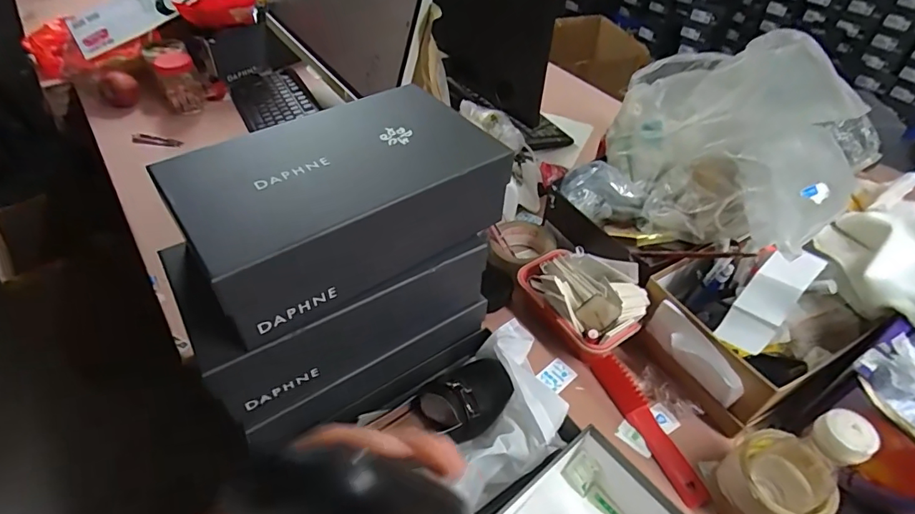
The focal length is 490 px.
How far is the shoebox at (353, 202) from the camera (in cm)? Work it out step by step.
Edges: (213, 293), (506, 147)
True size across the view ≈ 33.0 cm
Size in pixels = √((506 - 213)² + (293 - 147)²) = 327 px
Depth = focal length · true size / size in pixels = 490 · 33.0 / 327 = 49.4 cm
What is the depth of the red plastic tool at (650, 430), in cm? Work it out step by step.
Edges: (599, 357), (703, 505)
True size across the view ≈ 21.9 cm
Size in pixels = √((703 - 599)² + (505 - 357)²) = 181 px
Depth = focal length · true size / size in pixels = 490 · 21.9 / 181 = 59.3 cm
